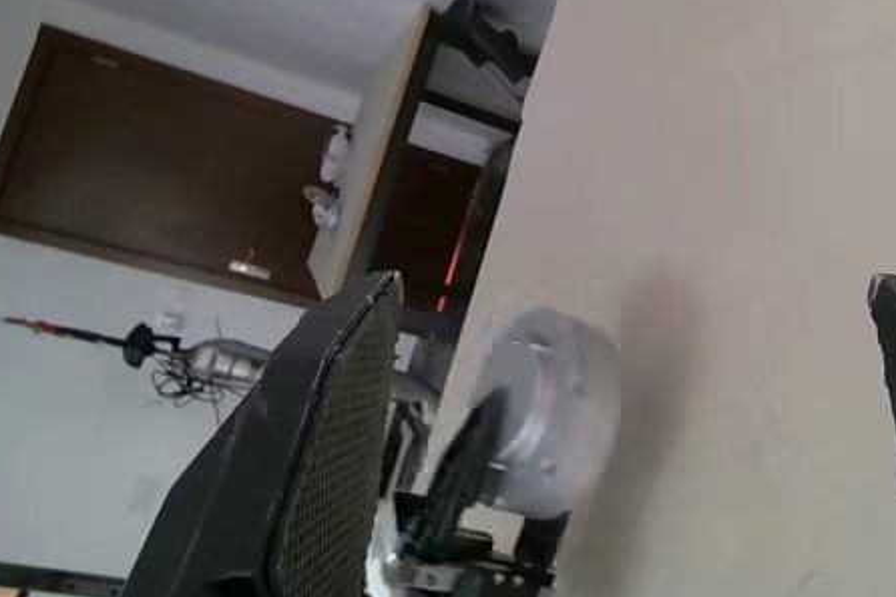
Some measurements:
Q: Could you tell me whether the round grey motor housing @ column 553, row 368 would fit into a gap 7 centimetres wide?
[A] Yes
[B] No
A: A
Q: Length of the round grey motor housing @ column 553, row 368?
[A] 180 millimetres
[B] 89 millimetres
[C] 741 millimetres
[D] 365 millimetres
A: B
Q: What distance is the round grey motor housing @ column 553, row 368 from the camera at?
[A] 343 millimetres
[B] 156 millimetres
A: A
